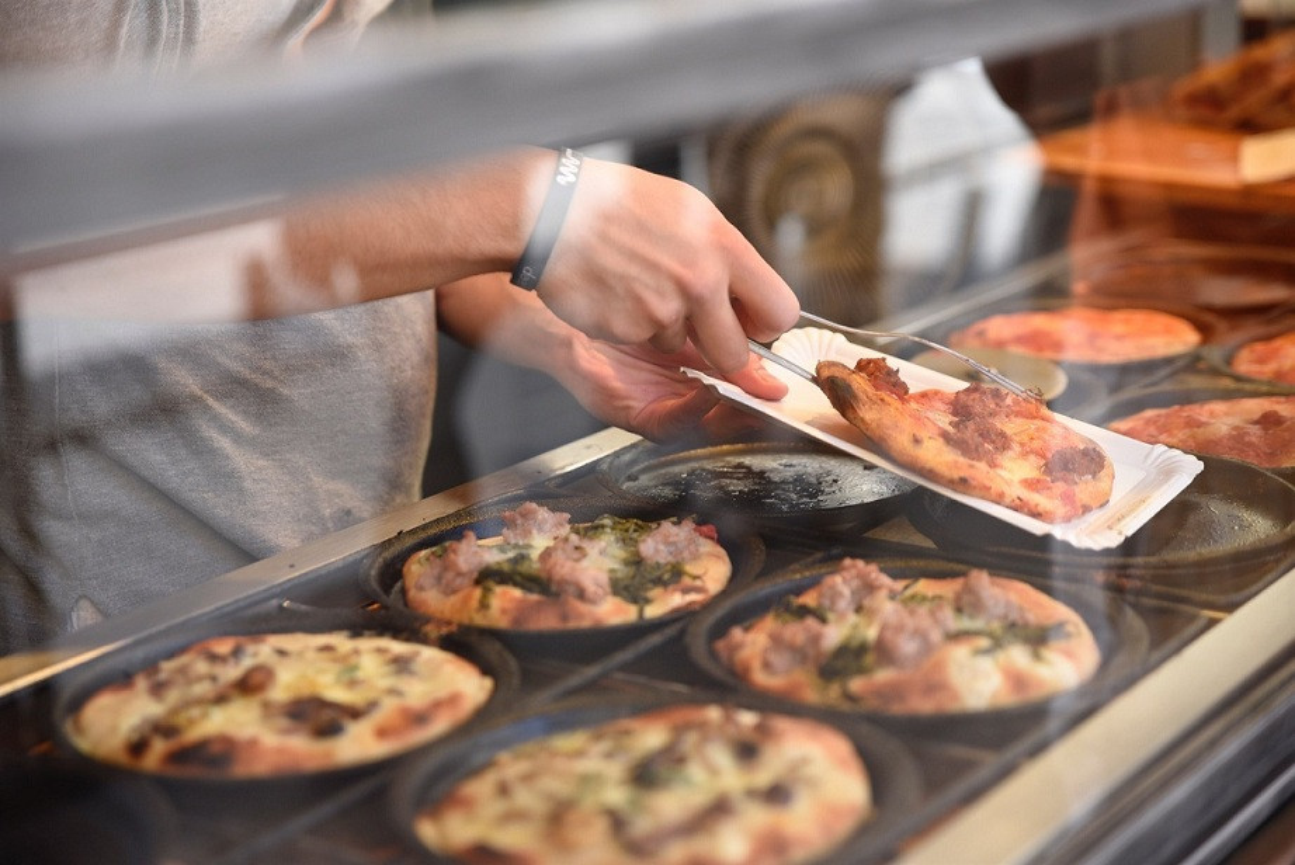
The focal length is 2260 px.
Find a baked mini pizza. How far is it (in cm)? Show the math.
Position in the image: (281, 707)
Opposite edges: (66, 728), (492, 685)
Size in the image = √((492 - 66)² + (728 - 685)²) = 428 px
Actual size ≈ 14.6 cm
Depth = focal length × actual size / size in the image = 2260 × 14.6 / 428 = 77.1 cm
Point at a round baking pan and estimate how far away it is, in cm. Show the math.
Position in the image: (277, 621)
Opposite edges: (54, 709), (517, 667)
Size in the image = √((517 - 54)² + (709 - 667)²) = 465 px
Actual size ≈ 16.6 cm
Depth = focal length × actual size / size in the image = 2260 × 16.6 / 465 = 80.7 cm
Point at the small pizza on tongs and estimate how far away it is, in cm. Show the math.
Position in the image: (974, 440)
Opposite edges: (816, 378), (1108, 493)
Size in the image = √((1108 - 816)² + (493 - 378)²) = 314 px
Actual size ≈ 12.6 cm
Depth = focal length × actual size / size in the image = 2260 × 12.6 / 314 = 90.7 cm
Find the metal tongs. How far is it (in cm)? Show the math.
Position in the image: (896, 334)
Opposite edges: (747, 340), (1042, 393)
Size in the image = √((1042 - 747)² + (393 - 340)²) = 300 px
Actual size ≈ 13.4 cm
Depth = focal length × actual size / size in the image = 2260 × 13.4 / 300 = 100.9 cm
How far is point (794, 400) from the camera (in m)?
0.936
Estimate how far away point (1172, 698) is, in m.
0.764
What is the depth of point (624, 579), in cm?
86.2
